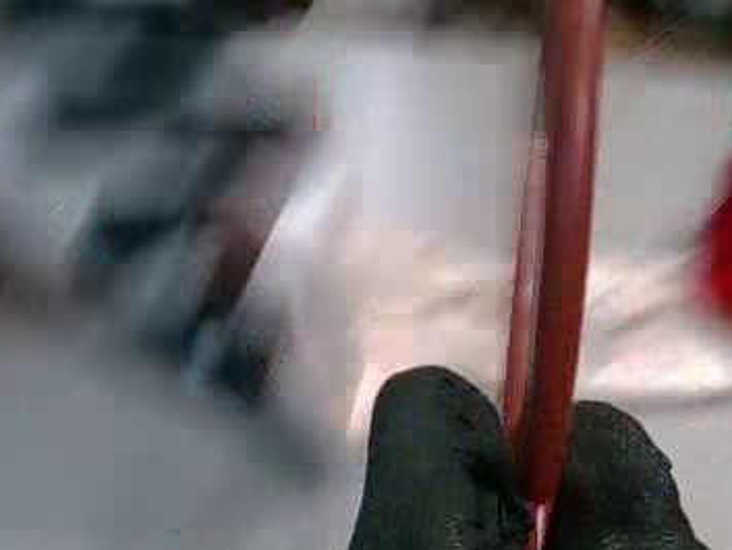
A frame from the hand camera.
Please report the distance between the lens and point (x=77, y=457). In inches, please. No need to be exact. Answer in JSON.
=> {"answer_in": 10}
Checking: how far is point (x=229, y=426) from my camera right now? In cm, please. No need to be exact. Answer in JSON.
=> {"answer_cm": 26}
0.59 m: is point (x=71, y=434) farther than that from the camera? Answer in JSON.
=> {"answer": false}
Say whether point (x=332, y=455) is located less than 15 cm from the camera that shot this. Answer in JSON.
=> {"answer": false}
